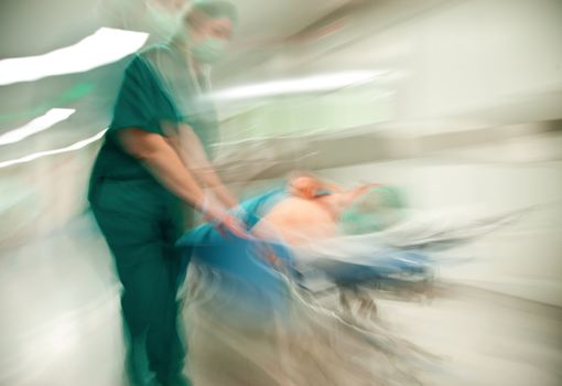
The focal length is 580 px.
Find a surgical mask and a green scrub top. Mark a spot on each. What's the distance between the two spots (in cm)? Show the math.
Surgical mask: at (208, 50), depth ≈ 244.5 cm
Green scrub top: at (150, 115), depth ≈ 237.9 cm
Gap across the image ≈ 36.5 cm
Depth gap = 244.5 − 237.9 = 6.6 cm
Total distance = √(gap across the image² + depth gap²) = √(36.5² + 6.6²) = 37.1 cm
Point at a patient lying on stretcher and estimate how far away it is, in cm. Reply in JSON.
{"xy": [321, 211], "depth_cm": 235.9}
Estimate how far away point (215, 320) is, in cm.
242.1
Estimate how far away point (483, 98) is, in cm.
238.4
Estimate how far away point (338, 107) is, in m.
2.42
